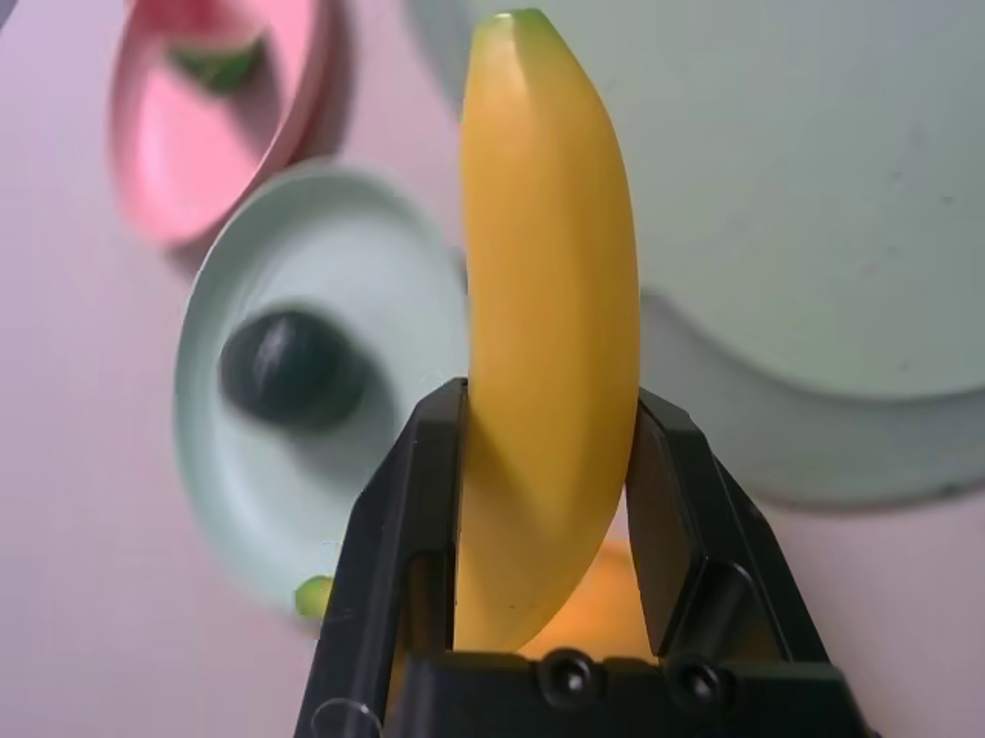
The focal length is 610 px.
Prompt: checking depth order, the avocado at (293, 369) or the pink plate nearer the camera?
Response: avocado

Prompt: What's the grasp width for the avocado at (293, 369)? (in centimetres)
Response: 5.6

